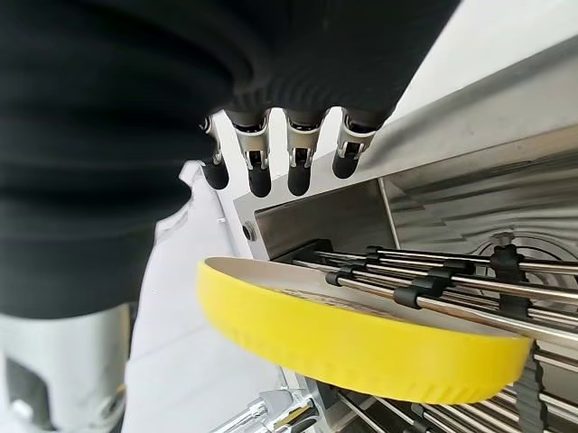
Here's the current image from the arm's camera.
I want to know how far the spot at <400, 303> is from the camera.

~15.9 cm

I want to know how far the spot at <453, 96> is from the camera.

~11.0 cm

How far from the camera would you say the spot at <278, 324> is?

~11.2 cm

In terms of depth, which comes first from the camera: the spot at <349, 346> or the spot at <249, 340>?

The spot at <349, 346>

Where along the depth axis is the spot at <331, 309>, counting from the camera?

~9.8 cm

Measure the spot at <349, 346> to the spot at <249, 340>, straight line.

~4.3 cm

